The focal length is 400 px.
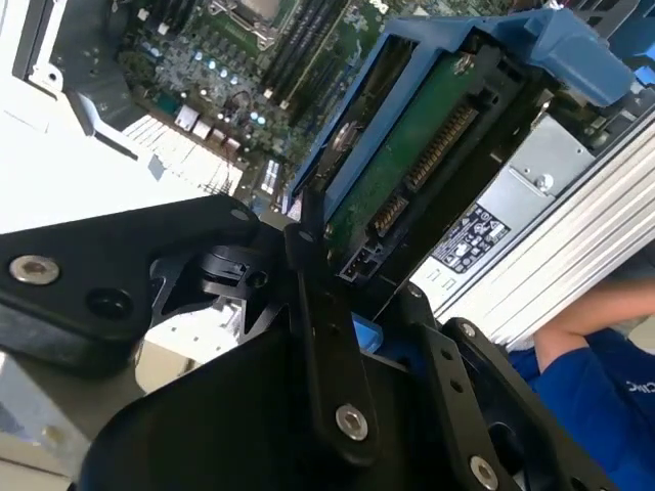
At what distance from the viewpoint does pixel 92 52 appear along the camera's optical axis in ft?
1.094

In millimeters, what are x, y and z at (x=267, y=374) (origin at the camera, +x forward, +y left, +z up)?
(73, 11, -23)

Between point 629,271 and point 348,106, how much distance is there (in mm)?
933

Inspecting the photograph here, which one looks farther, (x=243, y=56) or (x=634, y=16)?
(x=243, y=56)

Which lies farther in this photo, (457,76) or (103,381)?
(457,76)

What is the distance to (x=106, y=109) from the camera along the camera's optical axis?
1.079 feet

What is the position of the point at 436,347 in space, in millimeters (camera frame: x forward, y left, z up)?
(93, -25, -23)

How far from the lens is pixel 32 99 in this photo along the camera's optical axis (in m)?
0.297

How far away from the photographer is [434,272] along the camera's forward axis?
39.1cm

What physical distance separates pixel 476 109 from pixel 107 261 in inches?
3.43

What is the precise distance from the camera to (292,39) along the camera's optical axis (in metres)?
0.410

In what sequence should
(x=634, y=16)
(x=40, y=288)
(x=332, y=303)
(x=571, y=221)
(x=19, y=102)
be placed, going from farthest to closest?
(x=571, y=221) > (x=634, y=16) > (x=19, y=102) > (x=332, y=303) > (x=40, y=288)

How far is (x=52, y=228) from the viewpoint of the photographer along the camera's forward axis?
0.072 metres

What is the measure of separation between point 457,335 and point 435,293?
30.1 centimetres

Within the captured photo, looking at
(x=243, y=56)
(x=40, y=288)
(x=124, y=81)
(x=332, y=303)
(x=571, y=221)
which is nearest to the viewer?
(x=40, y=288)

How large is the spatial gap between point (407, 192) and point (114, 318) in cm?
7.5

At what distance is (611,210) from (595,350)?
0.479m

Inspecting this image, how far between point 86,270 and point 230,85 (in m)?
0.410

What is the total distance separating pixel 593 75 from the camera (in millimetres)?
84

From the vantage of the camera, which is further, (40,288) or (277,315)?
(277,315)

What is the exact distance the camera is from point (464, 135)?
0.099 m

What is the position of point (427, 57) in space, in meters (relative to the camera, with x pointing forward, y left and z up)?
(0.116, -0.029, 0.055)

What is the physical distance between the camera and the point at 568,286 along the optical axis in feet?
2.041
